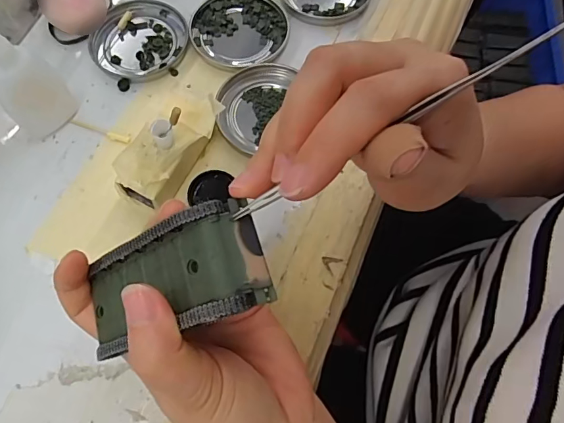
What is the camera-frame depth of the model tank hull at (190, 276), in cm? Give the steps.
Edges: (92, 304), (260, 244)
Physical span across the line of sight ≈ 7.5 cm
Span in pixels = √((260 - 92)² + (304 - 244)²) = 178 px
Focal length ≈ 440 px
Distance = focal length · physical span / span in pixels = 440 · 7.5 / 178 = 18.5 cm
